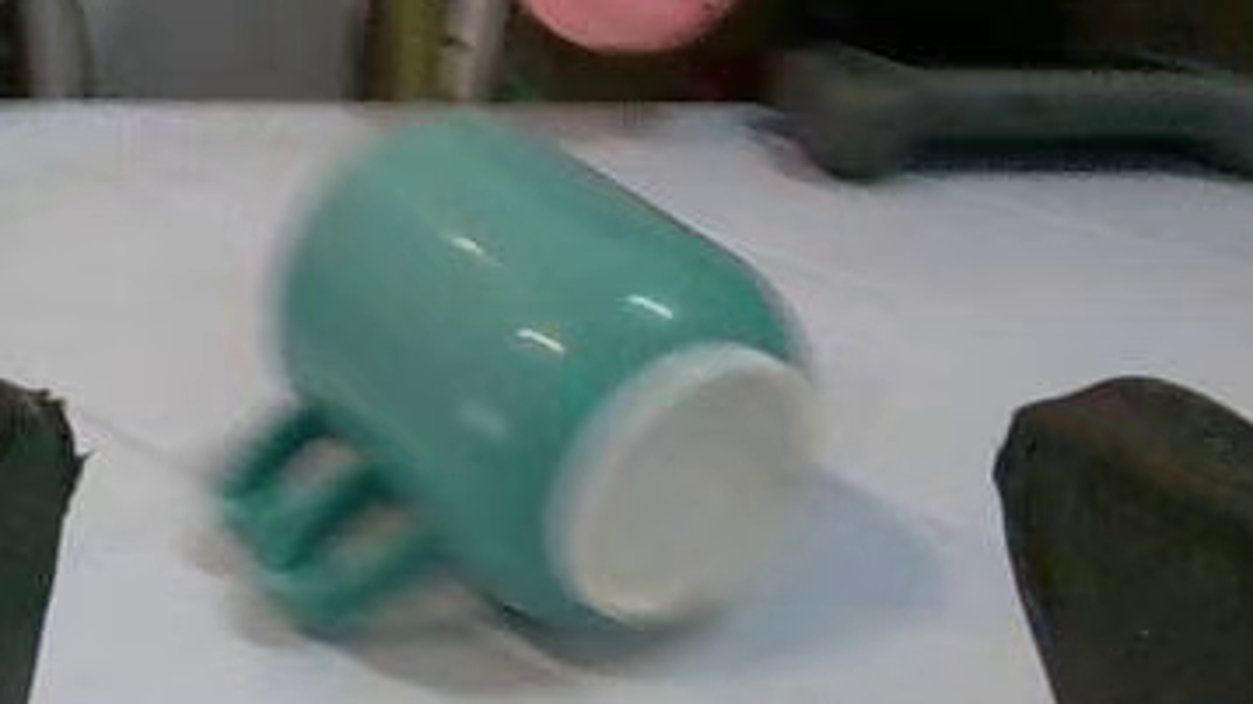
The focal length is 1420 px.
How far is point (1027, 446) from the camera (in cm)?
9.9
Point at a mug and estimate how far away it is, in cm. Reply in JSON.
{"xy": [554, 390], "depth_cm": 23.9}
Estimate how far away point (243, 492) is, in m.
0.292
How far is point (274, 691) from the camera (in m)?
0.255
